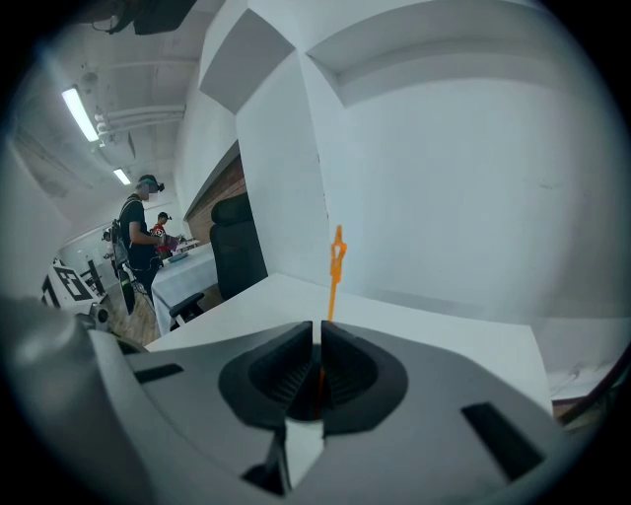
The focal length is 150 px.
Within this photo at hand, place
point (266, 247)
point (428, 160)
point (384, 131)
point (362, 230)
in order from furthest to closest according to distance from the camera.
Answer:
point (266, 247) → point (362, 230) → point (384, 131) → point (428, 160)

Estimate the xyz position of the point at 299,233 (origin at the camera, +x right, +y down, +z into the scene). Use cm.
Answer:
(-5.0, -5.2, 44.7)

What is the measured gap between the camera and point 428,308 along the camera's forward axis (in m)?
0.426

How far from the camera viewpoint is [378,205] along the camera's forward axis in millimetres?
438

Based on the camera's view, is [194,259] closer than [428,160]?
No

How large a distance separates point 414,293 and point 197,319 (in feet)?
2.302

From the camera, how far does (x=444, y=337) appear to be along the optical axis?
202mm

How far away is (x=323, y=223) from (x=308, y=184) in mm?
107

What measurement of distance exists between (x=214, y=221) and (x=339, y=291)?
871 millimetres

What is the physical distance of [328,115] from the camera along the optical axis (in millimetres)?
322

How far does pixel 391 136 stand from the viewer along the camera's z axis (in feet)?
1.096

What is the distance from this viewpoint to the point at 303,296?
43.0 cm

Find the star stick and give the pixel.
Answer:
(337, 259)

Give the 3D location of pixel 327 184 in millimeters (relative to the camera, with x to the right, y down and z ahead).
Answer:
(29, -158, 343)

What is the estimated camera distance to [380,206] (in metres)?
0.435

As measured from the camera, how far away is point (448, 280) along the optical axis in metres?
0.363

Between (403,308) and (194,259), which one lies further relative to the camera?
(194,259)

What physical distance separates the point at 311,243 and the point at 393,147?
1.206ft
